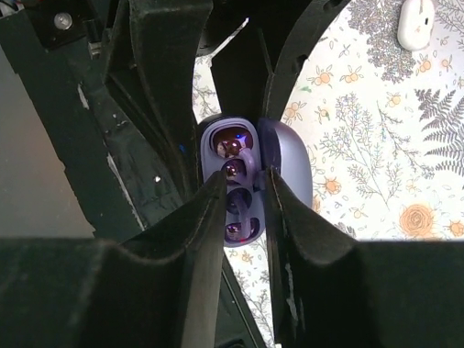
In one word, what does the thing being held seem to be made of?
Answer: Plastic
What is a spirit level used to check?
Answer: It is used to check whether a surface is perfectly horizontal or vertical.
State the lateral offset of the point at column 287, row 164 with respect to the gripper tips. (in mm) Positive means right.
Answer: 17
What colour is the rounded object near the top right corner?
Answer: It is white.
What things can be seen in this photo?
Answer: There are black gripper fingers, a purple container with dark shiny round shapes inside, a rounded object near the top right, and a floral-patterned surface.
